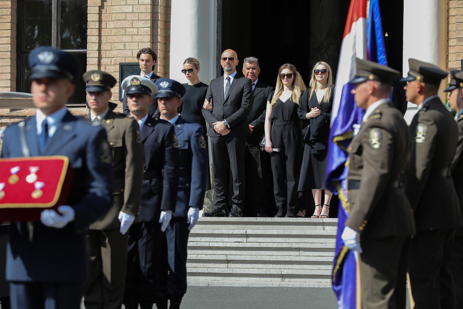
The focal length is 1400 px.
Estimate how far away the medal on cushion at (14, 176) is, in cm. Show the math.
Endpoints: (14, 166), (13, 184)
Real size ≈ 7.9 cm
Apparent size = √((14 - 13)² + (184 - 166)²) = 18 px
Distance from the camera = focal length × real size / apparent size = 1400 × 7.9 / 18 = 614.4 cm
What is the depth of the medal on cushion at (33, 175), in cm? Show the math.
Endpoints: (33, 166), (30, 183)
Real size ≈ 7.7 cm
Apparent size = √((33 - 30)² + (183 - 166)²) = 17 px
Distance from the camera = focal length × real size / apparent size = 1400 × 7.7 / 17 = 634.1 cm
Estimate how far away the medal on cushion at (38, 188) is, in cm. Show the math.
Endpoints: (40, 181), (35, 198)
Real size ≈ 7.9 cm
Apparent size = √((40 - 35)² + (198 - 181)²) = 18 px
Distance from the camera = focal length × real size / apparent size = 1400 × 7.9 / 18 = 614.4 cm
